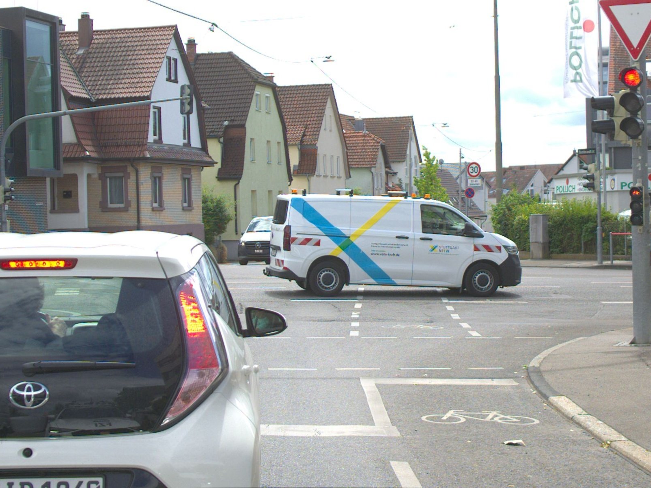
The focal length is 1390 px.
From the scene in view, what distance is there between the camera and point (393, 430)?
33.7 ft

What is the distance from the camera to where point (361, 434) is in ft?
33.2

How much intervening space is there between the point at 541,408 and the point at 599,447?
1966mm

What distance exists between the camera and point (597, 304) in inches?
1043

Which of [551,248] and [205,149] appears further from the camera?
[205,149]

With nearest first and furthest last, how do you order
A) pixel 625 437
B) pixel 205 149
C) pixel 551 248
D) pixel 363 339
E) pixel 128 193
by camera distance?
pixel 625 437, pixel 363 339, pixel 551 248, pixel 128 193, pixel 205 149

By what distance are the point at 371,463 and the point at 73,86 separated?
54.0 meters

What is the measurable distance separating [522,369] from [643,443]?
5211mm

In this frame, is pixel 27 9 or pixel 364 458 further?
pixel 27 9

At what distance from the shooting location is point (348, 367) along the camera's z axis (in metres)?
14.7

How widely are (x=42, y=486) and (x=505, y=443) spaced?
561 centimetres

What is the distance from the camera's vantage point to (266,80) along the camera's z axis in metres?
77.3

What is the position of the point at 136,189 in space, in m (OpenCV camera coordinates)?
(-8.46, -2.42, 62.27)

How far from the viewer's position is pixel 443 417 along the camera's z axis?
36.6ft

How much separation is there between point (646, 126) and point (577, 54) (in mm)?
25989

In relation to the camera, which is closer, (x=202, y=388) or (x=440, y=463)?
(x=202, y=388)

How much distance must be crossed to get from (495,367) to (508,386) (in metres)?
1.66

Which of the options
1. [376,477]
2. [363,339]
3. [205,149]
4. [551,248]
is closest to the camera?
[376,477]

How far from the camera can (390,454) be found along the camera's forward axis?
925cm

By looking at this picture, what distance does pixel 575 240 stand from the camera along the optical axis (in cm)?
4786

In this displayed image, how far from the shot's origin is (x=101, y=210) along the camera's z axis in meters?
62.1

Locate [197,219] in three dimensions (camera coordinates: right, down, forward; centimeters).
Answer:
(-616, -118, 6689)

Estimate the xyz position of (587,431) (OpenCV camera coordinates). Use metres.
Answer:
(1.96, 1.39, 10.47)
